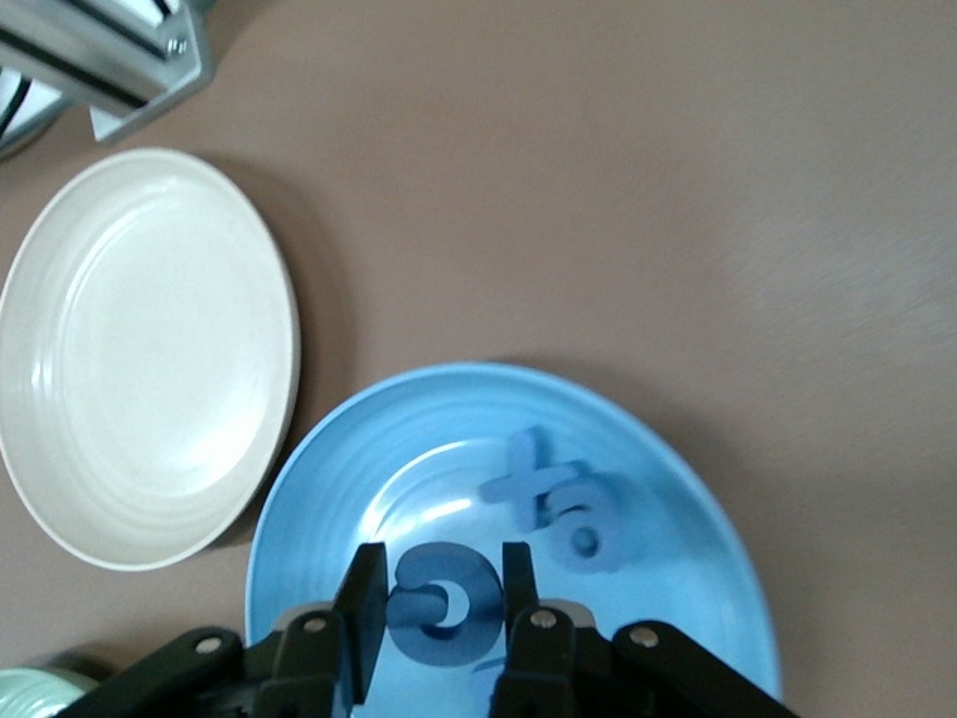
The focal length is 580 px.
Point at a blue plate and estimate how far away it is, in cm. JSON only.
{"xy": [399, 467], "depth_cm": 24.1}
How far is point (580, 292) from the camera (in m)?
0.223
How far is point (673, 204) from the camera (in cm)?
21.2
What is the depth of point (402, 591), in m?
0.151
